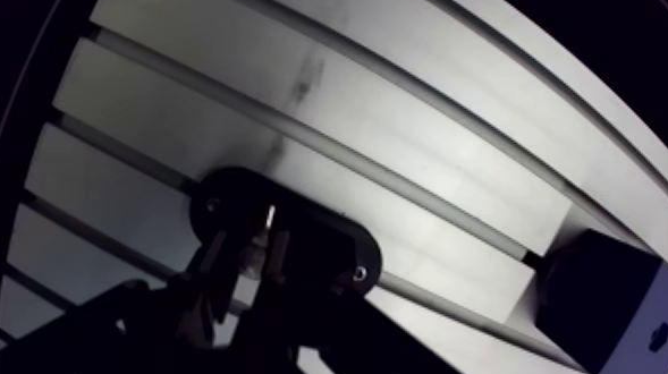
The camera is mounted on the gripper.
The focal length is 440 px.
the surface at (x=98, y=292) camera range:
21.6 cm
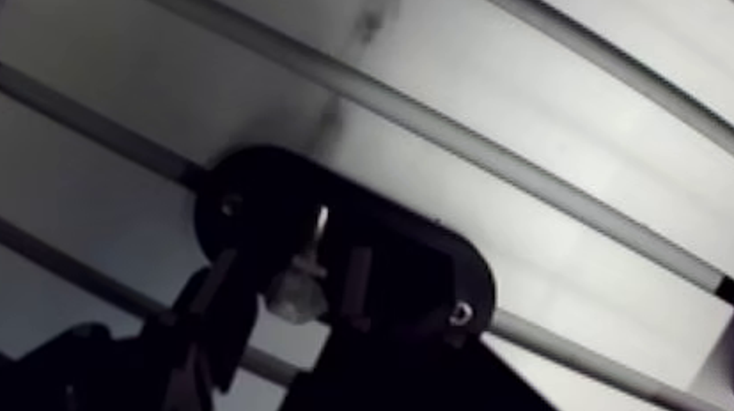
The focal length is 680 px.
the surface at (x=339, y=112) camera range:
21.7 cm
